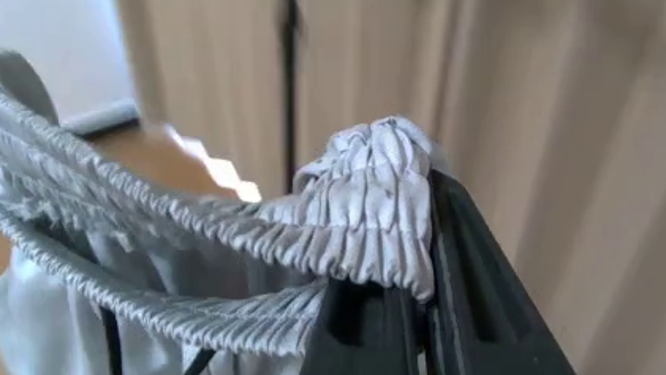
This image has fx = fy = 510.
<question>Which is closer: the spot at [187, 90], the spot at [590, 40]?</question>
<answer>the spot at [590, 40]</answer>
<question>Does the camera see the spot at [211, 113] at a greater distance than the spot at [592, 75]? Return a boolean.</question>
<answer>true</answer>
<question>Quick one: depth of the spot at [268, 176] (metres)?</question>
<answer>1.355 meters</answer>
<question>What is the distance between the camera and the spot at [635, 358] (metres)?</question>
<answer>0.837 meters</answer>
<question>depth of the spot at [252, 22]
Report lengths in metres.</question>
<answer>1.062 meters</answer>
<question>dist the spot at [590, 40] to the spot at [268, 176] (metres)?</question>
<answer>0.892 meters</answer>
